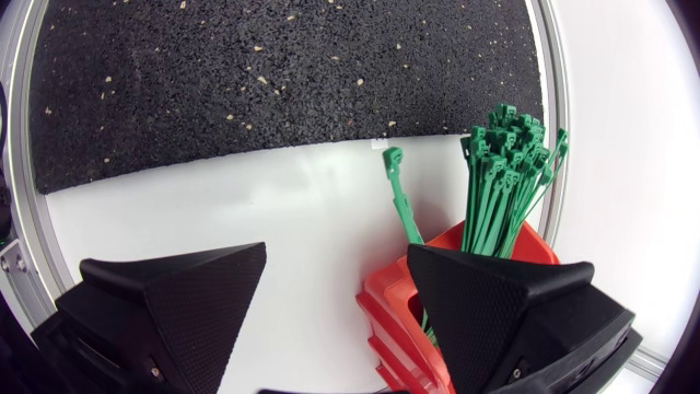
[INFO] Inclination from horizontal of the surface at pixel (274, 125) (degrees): 1
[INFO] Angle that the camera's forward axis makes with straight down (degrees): 30
